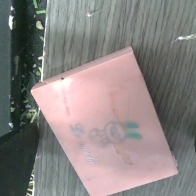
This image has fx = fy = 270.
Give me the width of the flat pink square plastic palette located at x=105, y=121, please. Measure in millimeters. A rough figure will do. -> 51 mm.
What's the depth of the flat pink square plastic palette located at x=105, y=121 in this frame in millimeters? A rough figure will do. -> 134 mm.
